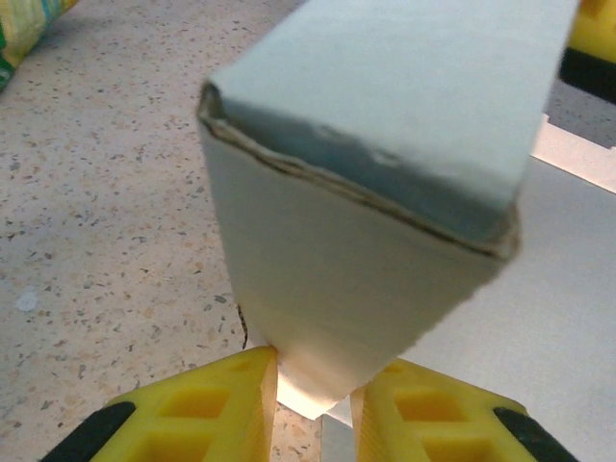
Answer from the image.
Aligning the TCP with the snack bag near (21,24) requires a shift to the left.
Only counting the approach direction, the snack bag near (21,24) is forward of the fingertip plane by 14 cm.
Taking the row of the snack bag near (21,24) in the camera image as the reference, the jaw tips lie below it.
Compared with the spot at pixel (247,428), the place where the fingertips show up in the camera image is higher.
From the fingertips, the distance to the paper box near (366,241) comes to 6 cm.
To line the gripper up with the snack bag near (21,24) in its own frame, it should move 15 cm to the left and 8 cm up.
